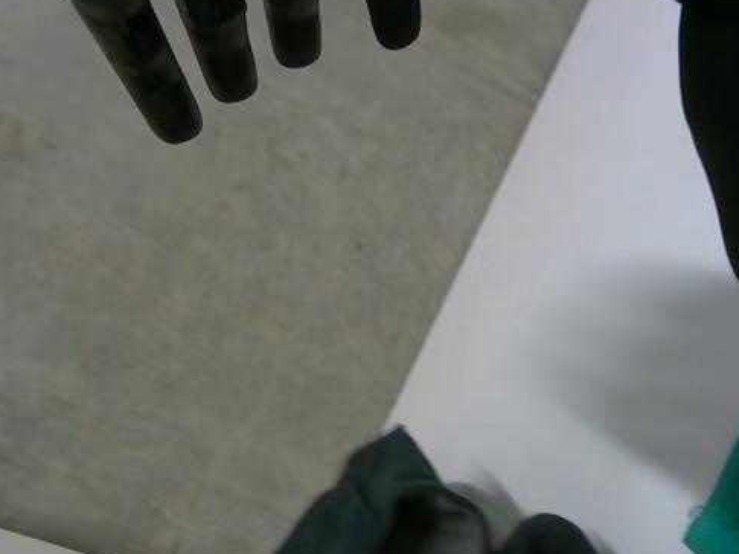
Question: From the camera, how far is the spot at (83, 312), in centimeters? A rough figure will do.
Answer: 54

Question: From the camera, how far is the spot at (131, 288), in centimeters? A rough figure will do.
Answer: 55

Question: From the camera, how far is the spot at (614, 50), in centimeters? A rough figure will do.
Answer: 45

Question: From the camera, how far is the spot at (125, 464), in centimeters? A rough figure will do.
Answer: 56

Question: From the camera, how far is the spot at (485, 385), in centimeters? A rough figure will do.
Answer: 41

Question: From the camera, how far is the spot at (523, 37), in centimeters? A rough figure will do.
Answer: 57

